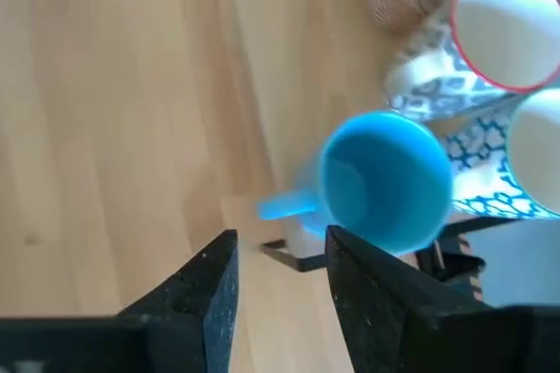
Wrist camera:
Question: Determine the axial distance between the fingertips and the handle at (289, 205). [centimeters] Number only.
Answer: 9.9

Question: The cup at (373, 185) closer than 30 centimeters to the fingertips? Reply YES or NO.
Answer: YES

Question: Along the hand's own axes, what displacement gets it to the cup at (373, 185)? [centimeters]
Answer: 9.3 right, 3.8 down and 16.5 forward

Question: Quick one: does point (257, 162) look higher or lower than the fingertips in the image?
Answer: higher

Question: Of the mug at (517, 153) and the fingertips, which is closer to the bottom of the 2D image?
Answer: the fingertips

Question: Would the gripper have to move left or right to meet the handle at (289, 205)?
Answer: right

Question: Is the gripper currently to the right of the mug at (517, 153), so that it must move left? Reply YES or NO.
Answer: NO

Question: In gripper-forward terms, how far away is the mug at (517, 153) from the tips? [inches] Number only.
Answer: 4.2

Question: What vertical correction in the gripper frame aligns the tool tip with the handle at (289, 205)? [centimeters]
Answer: 2.7 down

